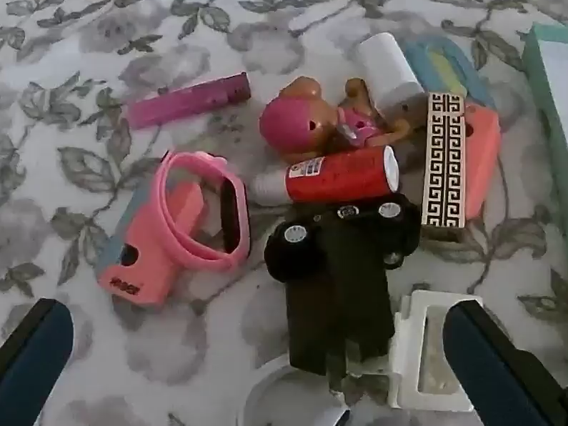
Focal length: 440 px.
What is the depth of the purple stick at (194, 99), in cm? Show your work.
Real size ≈ 8.3 cm
Opposite edges: (126, 118), (249, 85)
Size in pixels = √((249 − 126)² + (118 − 85)²) = 127 px
Depth = focal length × real size / size in pixels = 440 × 8.3 / 127 = 28.8 cm
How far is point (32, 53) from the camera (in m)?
0.347
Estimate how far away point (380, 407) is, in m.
0.176
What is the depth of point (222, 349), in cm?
20.2
